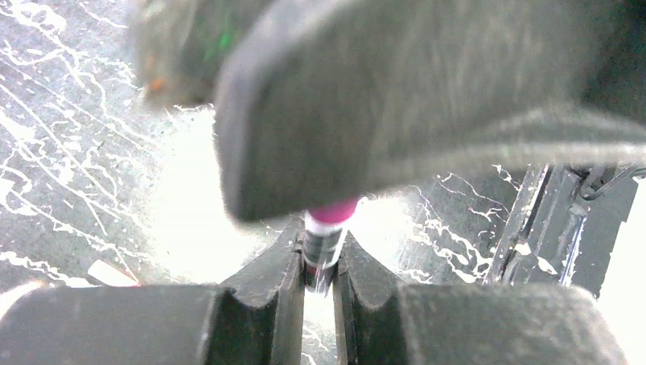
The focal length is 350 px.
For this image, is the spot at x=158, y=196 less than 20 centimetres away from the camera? No
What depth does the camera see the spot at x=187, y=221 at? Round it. 32 centimetres
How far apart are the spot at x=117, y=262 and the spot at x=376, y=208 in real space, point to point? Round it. 25 centimetres
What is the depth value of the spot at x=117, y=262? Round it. 30 centimetres
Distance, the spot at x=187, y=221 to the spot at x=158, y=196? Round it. 3 centimetres
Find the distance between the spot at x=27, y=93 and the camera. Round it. 30 centimetres
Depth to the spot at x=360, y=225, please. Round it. 36 centimetres
